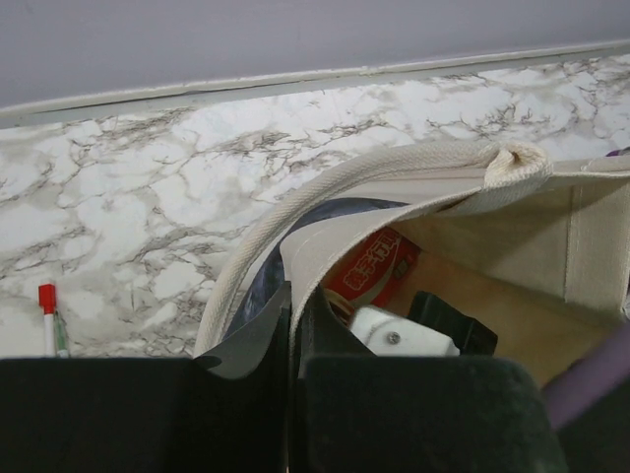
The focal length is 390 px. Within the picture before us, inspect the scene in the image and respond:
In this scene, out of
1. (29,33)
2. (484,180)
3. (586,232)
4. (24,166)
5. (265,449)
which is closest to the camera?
(265,449)

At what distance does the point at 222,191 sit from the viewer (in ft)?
1.631

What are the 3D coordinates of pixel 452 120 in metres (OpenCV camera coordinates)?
(0.199, -0.180, 0.571)

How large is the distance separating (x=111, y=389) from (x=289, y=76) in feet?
1.970

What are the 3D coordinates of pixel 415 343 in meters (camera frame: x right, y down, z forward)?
(0.043, 0.045, 0.169)

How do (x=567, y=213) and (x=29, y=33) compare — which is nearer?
(x=567, y=213)

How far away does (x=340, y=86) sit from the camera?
1.895 ft

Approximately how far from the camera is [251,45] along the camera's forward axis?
0.523 meters

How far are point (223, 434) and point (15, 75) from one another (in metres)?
0.621

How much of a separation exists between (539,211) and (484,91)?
463 millimetres

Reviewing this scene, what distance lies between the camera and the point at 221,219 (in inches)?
19.02

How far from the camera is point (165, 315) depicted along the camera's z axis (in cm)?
43.5

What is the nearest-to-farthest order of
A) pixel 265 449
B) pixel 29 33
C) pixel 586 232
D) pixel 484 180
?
pixel 265 449
pixel 484 180
pixel 586 232
pixel 29 33

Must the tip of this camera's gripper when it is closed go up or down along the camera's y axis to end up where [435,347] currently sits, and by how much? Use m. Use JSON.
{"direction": "down", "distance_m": 0.027}

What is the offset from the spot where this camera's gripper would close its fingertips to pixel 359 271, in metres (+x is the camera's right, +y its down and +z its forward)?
(0.050, 0.012, 0.254)

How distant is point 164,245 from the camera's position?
464 mm

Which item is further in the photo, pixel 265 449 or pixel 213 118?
pixel 213 118

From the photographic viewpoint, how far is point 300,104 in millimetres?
559

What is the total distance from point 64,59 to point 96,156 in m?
0.122

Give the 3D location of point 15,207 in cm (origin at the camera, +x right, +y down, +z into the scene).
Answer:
(-37.0, -4.2, 46.5)

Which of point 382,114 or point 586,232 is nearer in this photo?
point 586,232

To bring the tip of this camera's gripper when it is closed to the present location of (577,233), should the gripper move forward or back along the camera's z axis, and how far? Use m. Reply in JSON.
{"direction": "forward", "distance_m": 0.046}

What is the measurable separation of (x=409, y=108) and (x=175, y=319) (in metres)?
0.435

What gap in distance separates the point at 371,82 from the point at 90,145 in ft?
1.339

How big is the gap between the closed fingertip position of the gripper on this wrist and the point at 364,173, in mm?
59

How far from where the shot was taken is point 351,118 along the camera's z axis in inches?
21.91

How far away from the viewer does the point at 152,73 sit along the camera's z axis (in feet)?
1.731
